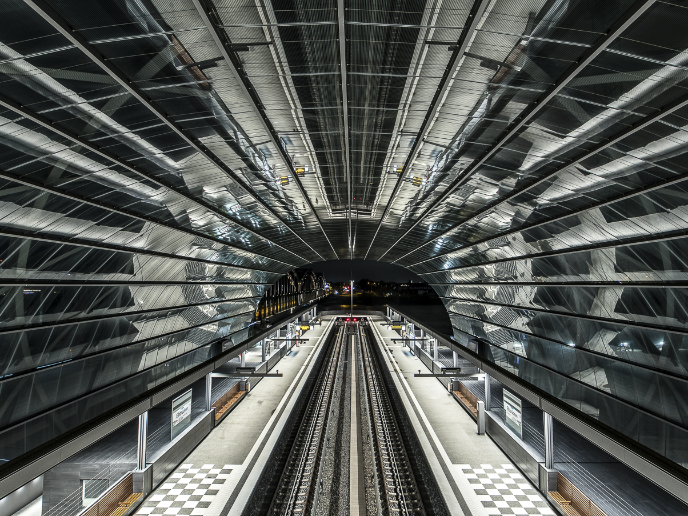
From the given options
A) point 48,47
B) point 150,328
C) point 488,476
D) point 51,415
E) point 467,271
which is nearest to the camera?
point 48,47

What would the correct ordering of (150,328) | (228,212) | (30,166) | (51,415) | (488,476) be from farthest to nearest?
(150,328) > (228,212) > (51,415) > (488,476) > (30,166)

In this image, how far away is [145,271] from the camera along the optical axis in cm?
2464

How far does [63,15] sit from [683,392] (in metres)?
23.8

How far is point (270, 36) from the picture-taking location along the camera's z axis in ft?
28.6

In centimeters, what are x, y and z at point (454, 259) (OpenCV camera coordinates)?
(1207, 19, 4172)

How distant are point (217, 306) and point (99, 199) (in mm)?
27985

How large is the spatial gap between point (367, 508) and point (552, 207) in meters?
15.0

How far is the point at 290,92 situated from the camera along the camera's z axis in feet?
36.6

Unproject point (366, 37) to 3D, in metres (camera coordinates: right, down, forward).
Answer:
(0.52, -5.15, 8.83)

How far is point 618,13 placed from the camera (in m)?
6.95

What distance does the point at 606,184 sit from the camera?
1390 cm

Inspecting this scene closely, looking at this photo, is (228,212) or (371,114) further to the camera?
(228,212)

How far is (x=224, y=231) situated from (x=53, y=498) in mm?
17878

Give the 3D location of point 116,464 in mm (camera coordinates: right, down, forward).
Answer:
(-8757, 7927, 14381)

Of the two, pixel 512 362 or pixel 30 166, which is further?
pixel 512 362

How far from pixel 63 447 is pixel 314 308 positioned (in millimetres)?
59921

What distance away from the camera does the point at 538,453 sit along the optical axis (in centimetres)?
1415

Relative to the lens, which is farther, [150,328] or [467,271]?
[467,271]

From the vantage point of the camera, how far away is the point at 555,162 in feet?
45.1

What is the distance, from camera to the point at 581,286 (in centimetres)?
2279

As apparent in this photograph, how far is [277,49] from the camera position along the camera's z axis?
912 cm

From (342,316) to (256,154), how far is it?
2495 inches
